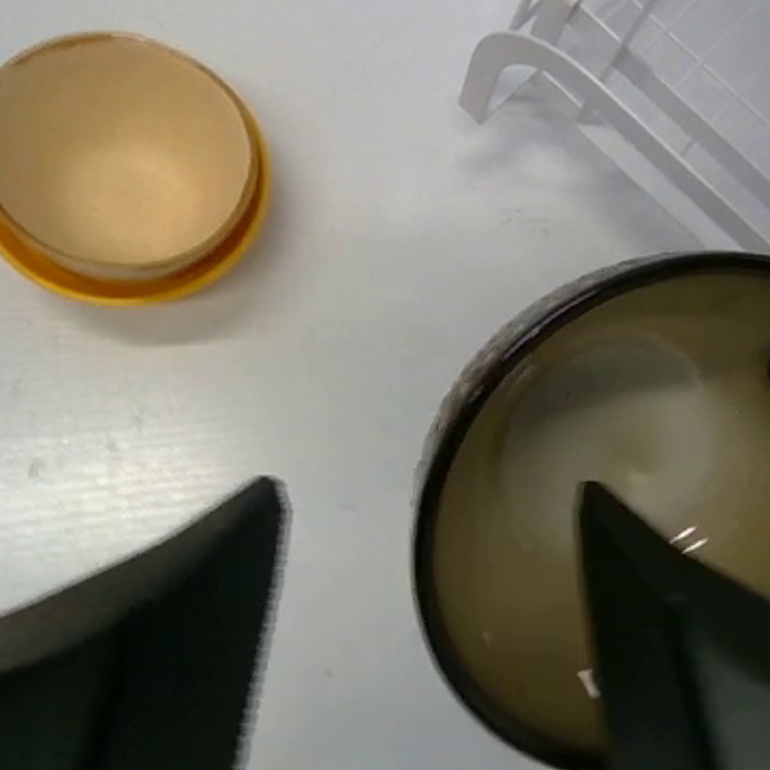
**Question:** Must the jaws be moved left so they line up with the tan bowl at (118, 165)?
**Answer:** Yep.

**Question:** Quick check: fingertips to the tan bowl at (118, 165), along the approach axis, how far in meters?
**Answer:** Around 0.255 m to go.

